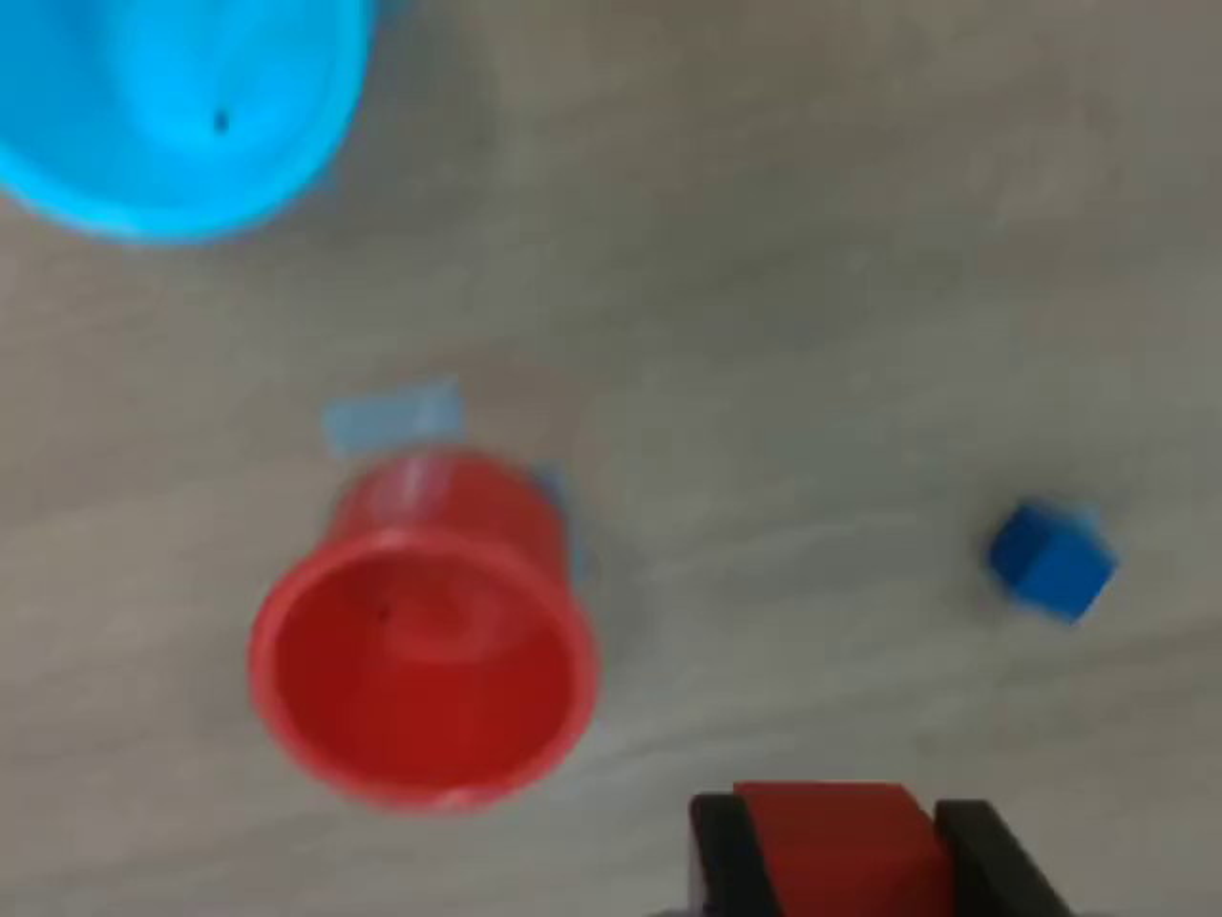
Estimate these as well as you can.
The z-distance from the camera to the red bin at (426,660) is 40 cm.
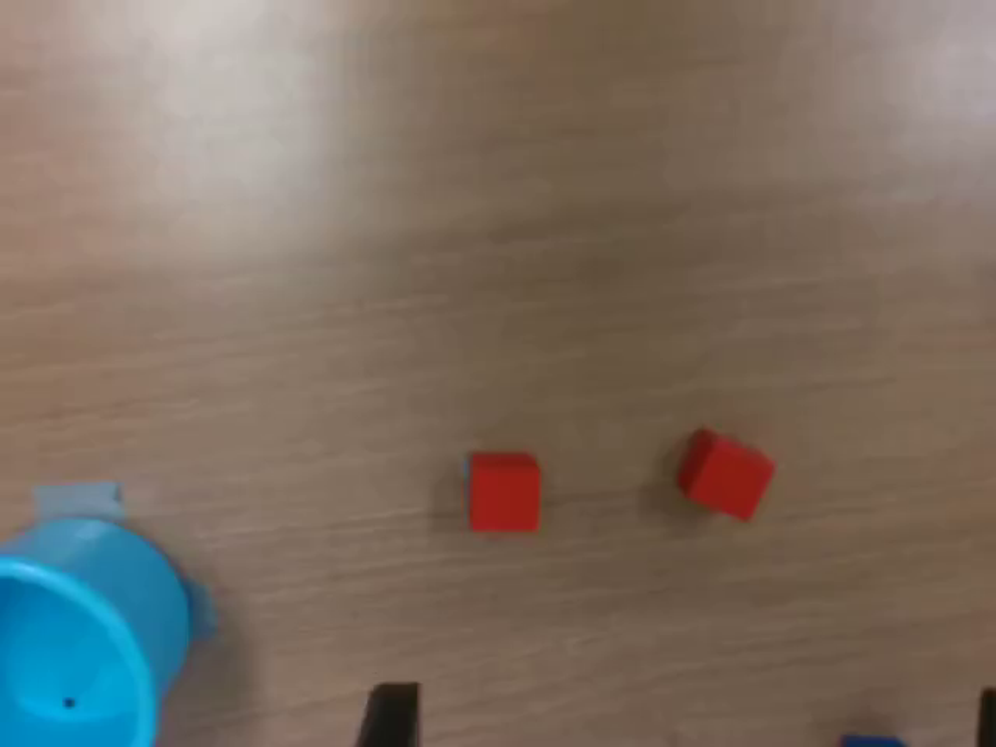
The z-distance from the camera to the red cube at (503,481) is 36 cm.
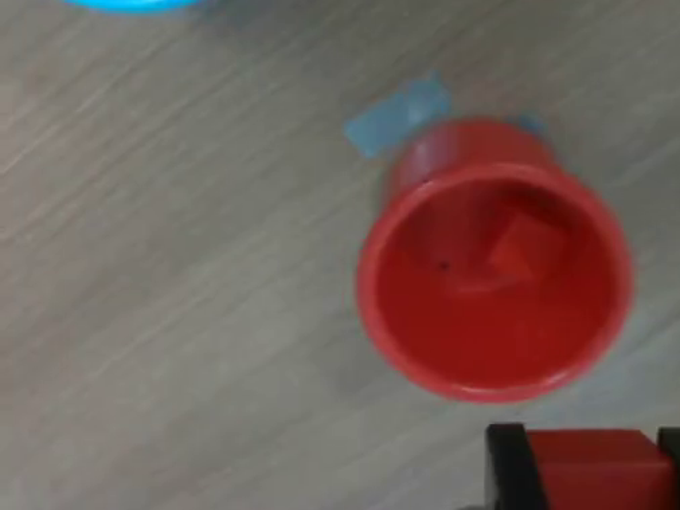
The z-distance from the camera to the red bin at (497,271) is 35 cm.
